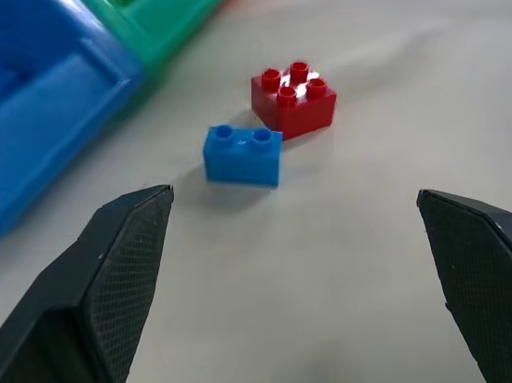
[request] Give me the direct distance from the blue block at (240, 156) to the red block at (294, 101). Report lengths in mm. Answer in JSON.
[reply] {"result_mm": 43}
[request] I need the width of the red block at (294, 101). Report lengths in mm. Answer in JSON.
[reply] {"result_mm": 43}
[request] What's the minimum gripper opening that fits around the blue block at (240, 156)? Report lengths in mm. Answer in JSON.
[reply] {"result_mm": 33}
